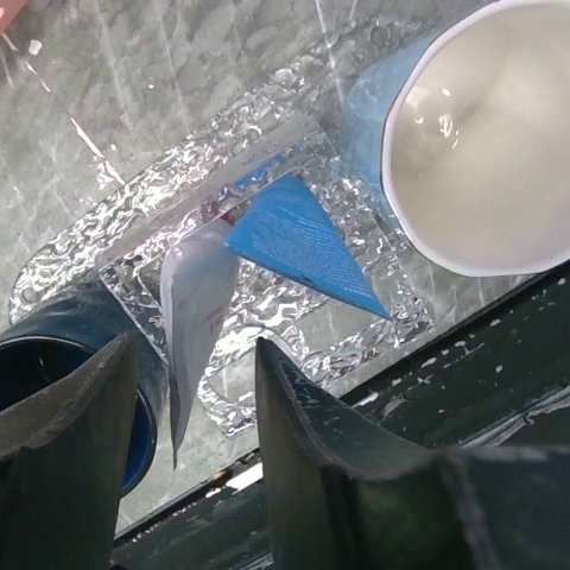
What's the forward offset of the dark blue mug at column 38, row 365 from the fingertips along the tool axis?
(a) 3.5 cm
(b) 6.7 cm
(b) 6.7 cm
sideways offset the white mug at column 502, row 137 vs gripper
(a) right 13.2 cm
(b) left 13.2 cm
(a) right 13.2 cm
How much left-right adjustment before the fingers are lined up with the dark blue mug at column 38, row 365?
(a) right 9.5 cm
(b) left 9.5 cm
(b) left 9.5 cm
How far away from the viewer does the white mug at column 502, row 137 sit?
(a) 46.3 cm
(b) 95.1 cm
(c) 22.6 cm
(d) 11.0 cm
(c) 22.6 cm
